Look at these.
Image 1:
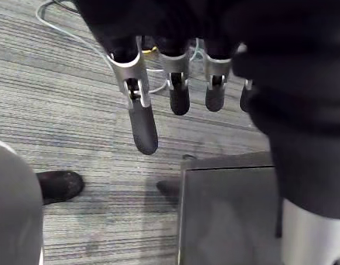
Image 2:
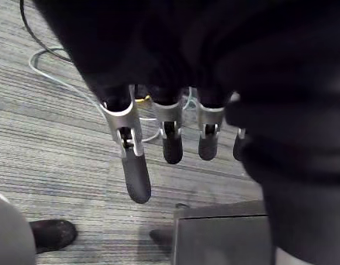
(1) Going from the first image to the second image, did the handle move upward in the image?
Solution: no
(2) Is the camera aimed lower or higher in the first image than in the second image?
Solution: lower
